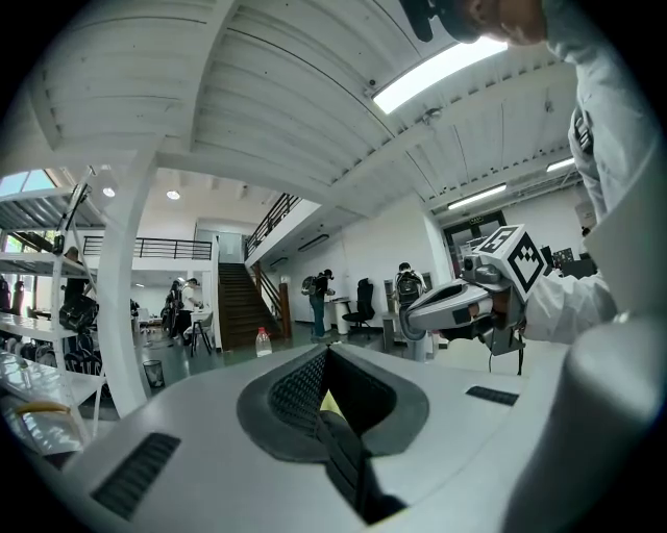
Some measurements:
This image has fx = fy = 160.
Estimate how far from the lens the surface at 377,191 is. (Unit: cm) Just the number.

255.7

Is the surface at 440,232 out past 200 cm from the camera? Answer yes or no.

yes

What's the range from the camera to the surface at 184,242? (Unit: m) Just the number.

4.921

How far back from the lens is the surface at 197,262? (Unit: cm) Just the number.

504.7

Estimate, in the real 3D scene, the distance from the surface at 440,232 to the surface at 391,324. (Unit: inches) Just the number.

106.1

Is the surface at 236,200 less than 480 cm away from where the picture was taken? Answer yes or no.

no

